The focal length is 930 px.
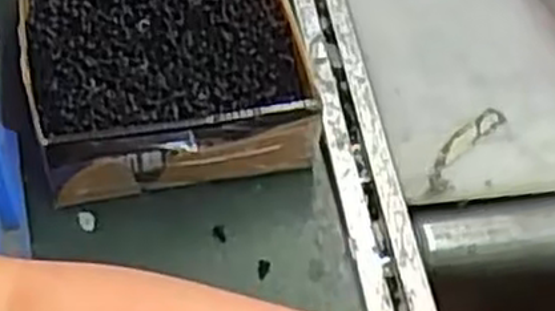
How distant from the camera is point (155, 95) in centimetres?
56.1

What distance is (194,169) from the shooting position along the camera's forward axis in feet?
1.795

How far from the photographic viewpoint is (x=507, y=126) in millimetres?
622

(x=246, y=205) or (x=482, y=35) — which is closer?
(x=246, y=205)

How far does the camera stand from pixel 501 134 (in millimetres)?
622

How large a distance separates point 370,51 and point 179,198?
17.7 cm

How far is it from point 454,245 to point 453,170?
4.7 centimetres

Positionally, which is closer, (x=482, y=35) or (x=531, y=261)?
(x=531, y=261)

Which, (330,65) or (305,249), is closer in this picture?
(305,249)

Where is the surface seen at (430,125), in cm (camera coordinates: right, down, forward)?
(10.0, -2.0, 61.8)

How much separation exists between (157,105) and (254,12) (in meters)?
0.098

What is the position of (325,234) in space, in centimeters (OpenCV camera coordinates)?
(2.8, 4.7, 56.3)

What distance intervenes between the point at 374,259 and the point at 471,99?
0.471 ft

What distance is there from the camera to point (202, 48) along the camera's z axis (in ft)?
1.924

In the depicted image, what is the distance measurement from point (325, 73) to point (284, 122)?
0.393 feet

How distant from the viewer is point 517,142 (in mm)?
614

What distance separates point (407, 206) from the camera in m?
0.580

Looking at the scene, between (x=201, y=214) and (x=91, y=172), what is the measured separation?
0.258ft

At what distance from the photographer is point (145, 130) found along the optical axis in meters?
0.528

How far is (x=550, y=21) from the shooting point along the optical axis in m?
0.681

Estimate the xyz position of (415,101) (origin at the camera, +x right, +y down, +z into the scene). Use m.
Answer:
(0.092, -0.036, 0.627)
